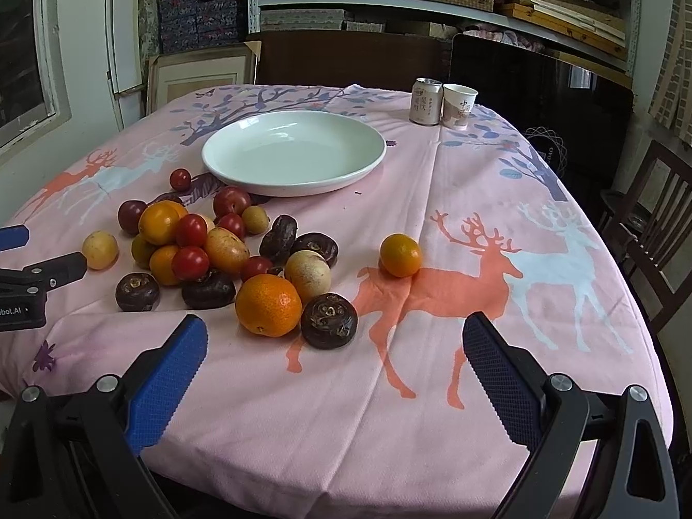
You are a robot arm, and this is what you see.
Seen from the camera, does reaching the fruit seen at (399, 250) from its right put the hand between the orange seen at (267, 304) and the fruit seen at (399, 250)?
No.
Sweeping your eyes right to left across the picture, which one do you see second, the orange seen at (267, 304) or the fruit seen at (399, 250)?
The orange.
